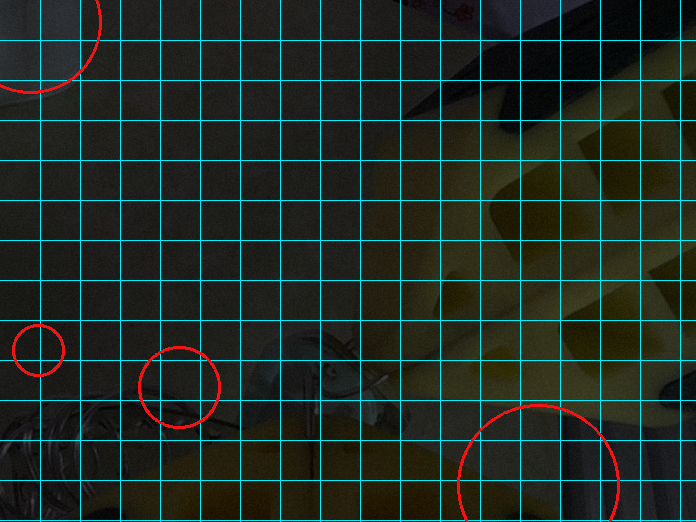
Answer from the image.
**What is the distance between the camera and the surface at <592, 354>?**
3.4 inches

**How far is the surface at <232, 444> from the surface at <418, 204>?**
1.6 inches

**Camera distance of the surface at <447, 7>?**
26.5 inches

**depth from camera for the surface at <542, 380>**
3.3 inches

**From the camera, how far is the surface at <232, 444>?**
3.2 inches

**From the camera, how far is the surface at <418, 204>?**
3.2 inches

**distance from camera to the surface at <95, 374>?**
11.1 inches

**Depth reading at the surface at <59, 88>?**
15.0 inches

